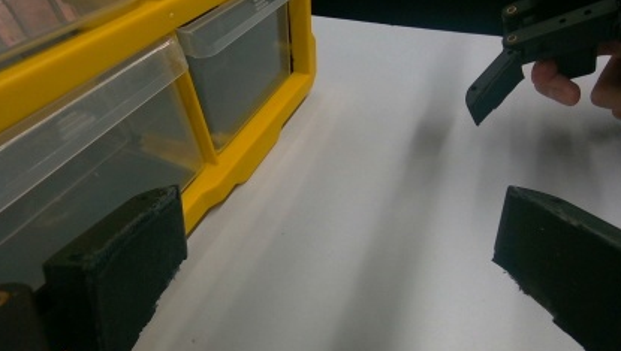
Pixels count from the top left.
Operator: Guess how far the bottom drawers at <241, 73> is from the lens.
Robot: 20.5cm
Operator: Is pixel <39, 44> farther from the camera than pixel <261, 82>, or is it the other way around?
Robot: pixel <261, 82>
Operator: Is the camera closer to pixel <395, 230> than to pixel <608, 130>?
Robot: yes
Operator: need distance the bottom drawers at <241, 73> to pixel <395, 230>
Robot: 13.7cm
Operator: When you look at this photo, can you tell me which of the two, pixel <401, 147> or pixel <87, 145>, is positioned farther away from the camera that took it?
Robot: pixel <401, 147>
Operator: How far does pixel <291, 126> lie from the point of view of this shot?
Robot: 26.7cm
